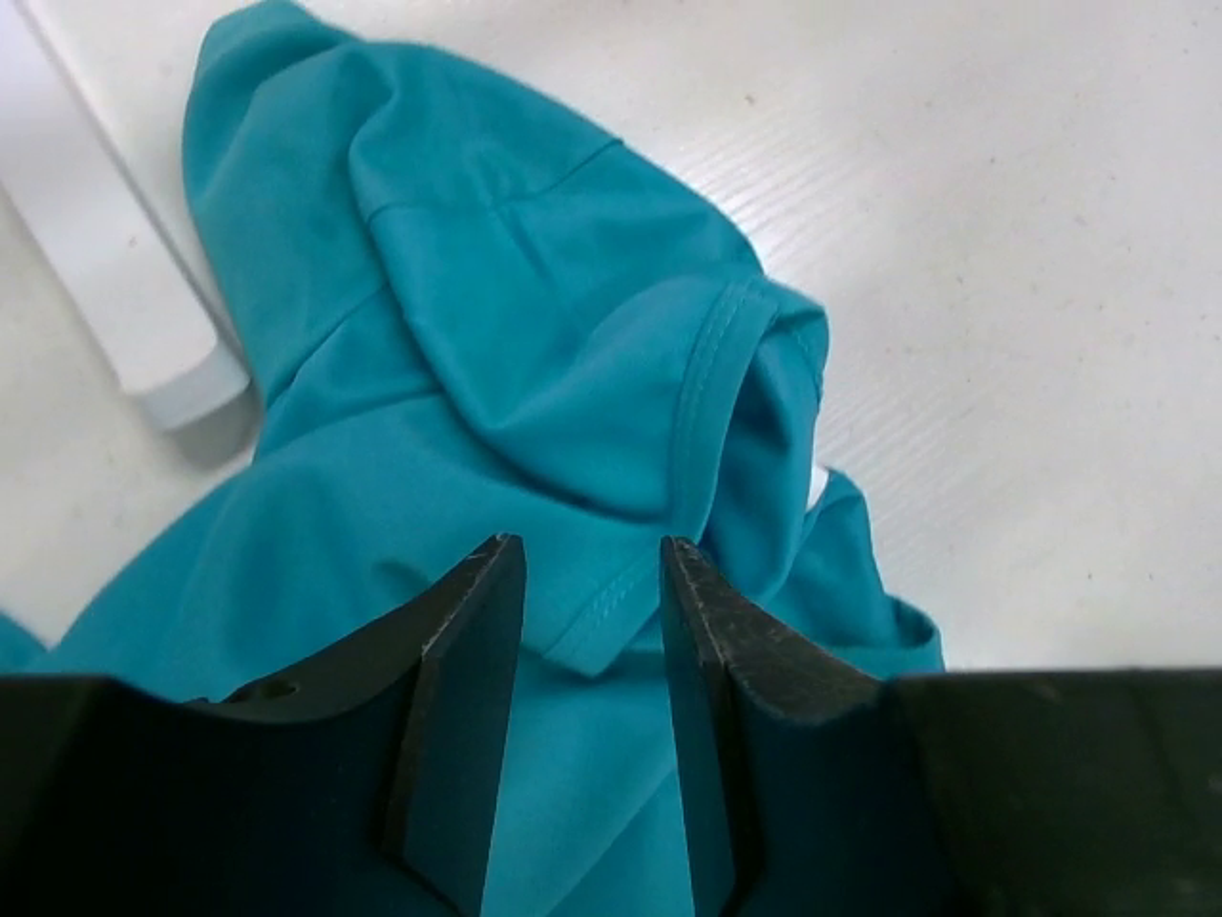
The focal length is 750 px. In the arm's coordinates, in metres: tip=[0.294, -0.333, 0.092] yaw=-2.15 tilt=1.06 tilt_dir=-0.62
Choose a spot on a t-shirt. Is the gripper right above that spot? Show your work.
T-shirt: pixel (518, 325)
Going straight down, the gripper lands at: (581, 561)
Offset right in the image ≈ -0.018 m
Offset up in the image ≈ 0.067 m
Image right, in the arm's axes = (cos(yaw), sin(yaw)) = (cos(-2.15), sin(-2.15)) = (-0.547, -0.837)
Image up, in the arm's axes = (-sin(yaw), cos(yaw)) = (0.837, -0.547)
Move = offset right × image right + offset up × image up = -0.018 × (-0.547, -0.837) + 0.067 × (0.837, -0.547) = (0.066, -0.022) m
Target = tip + move = (0.294, -0.333) + (0.066, -0.022) = (0.360, -0.355) m
Distance to move = √(0.066² + (-0.022)²) = 0.070 m
Lined up (within 0.02 m)? 0.070 ≥ 0.02, so no
